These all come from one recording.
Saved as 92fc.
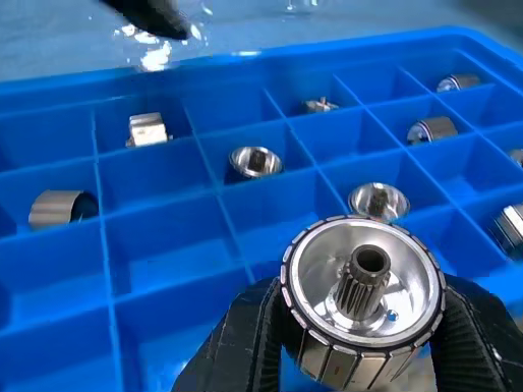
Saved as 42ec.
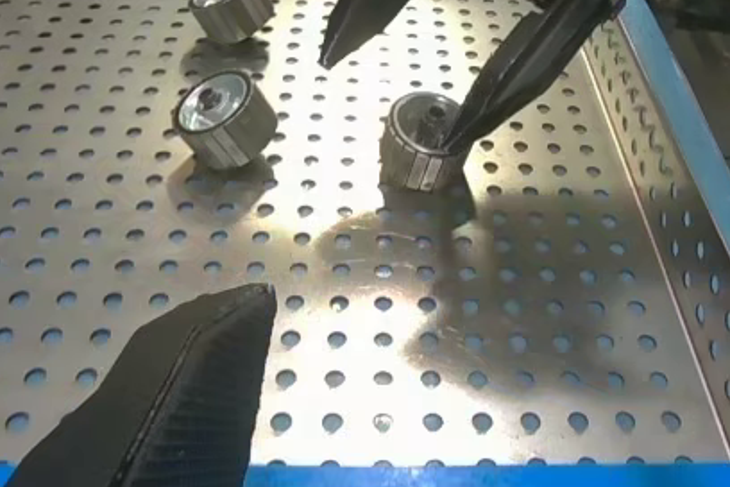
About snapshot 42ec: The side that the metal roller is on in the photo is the left.
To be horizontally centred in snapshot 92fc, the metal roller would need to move left.
